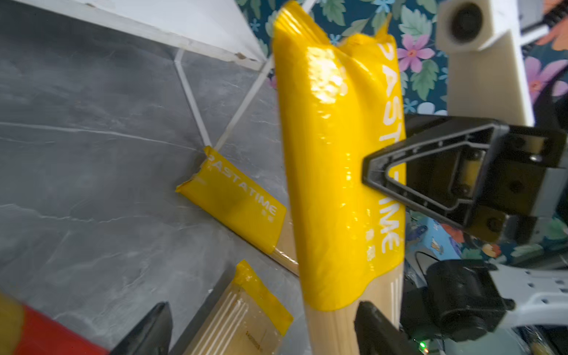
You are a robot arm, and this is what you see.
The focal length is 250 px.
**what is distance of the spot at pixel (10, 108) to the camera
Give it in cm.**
About 24.1cm

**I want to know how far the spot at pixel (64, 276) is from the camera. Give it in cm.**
About 20.2cm

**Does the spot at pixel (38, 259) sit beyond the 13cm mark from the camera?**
Yes

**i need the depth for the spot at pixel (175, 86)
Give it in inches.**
About 16.2in

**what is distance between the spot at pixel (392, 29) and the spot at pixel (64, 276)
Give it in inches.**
About 25.7in

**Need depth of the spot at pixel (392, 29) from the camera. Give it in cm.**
About 53.6cm

